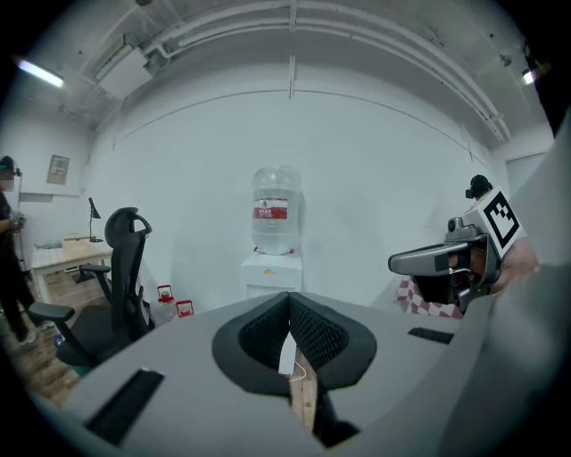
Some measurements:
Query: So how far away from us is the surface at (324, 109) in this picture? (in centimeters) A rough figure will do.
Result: 82 centimeters
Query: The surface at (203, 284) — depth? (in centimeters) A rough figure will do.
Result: 90 centimeters
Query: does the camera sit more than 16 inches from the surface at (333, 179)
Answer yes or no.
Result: Yes
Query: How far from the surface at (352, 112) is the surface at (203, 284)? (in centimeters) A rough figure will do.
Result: 178 centimeters
